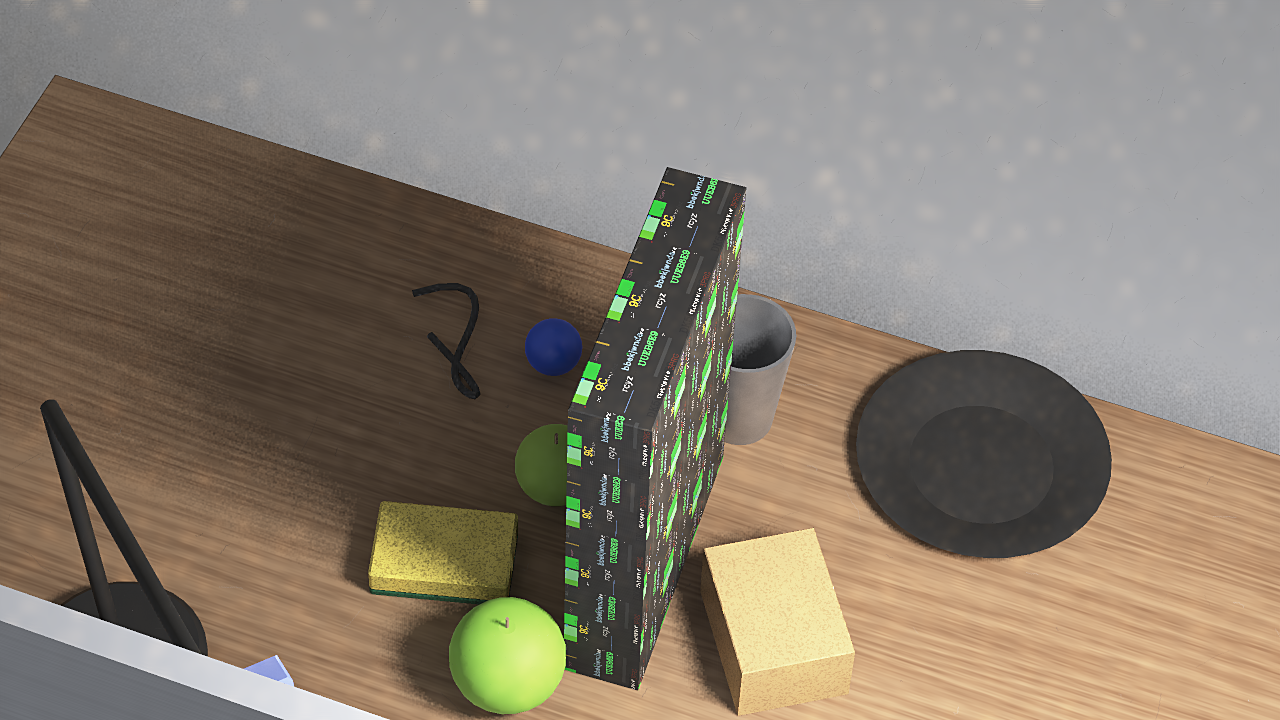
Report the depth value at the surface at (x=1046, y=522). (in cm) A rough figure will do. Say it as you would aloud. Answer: Two hundred twenty-four centimetres.
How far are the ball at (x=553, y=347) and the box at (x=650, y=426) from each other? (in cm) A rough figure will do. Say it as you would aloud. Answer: Thirty-eight centimetres.
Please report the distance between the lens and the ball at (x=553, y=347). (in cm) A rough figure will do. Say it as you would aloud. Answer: Two hundred twenty-nine centimetres.
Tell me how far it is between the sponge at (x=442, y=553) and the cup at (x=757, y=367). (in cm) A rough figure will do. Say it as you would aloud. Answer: Twenty-eight centimetres.
